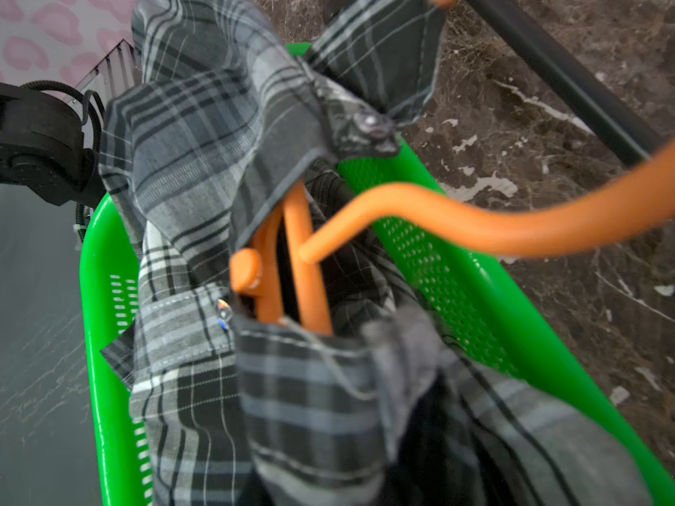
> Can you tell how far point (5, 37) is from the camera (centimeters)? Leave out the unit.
40.9
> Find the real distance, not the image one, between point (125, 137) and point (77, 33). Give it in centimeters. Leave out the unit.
57.2
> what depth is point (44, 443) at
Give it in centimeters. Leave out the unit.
31.7
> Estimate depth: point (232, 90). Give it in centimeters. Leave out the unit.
10.9
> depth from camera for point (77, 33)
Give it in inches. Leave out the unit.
17.6
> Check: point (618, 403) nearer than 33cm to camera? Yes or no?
Yes.
